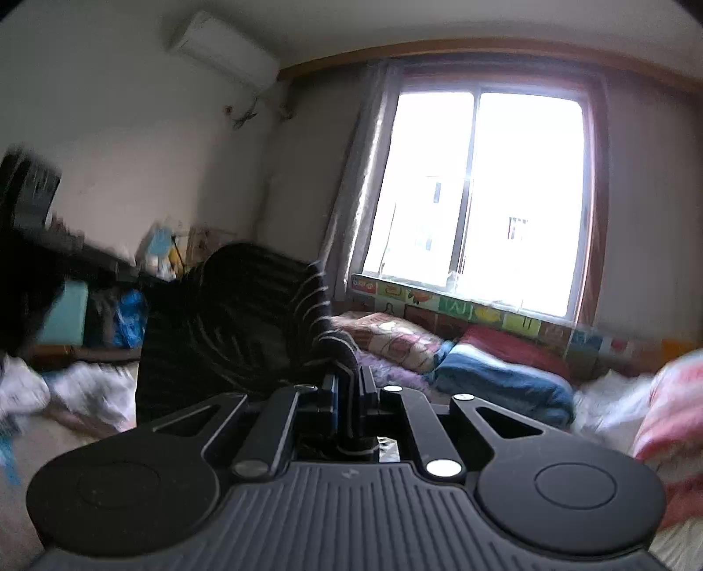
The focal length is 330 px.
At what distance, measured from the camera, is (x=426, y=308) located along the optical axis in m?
1.628

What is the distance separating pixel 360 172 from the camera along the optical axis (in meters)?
1.761

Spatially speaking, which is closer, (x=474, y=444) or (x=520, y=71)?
(x=474, y=444)

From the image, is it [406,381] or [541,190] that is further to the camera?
[541,190]

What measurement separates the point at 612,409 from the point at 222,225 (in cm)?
238.9

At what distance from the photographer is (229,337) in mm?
212

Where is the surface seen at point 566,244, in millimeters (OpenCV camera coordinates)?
(1115, -264, 1399)

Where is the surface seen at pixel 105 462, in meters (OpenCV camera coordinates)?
(-0.050, 0.035, 0.047)

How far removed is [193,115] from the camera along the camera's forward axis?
1.726 m

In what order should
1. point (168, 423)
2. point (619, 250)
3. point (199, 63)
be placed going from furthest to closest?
point (199, 63), point (619, 250), point (168, 423)

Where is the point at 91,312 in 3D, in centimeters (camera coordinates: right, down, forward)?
(-113.9, 7.4, 112.3)

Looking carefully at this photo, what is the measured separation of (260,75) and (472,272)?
1.957 m

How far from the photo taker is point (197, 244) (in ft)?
6.318

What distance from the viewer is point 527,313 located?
137.9 centimetres

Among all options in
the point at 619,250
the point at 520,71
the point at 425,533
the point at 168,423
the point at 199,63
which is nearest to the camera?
the point at 425,533

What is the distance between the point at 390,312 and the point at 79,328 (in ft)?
5.042

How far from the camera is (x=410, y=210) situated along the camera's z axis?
182.3cm

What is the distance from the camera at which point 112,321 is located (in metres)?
1.170

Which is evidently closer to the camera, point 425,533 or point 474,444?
point 425,533

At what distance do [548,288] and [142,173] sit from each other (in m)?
2.343

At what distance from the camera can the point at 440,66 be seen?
1637 mm

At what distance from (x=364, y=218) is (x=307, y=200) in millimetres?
447

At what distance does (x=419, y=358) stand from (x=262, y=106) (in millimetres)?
2109
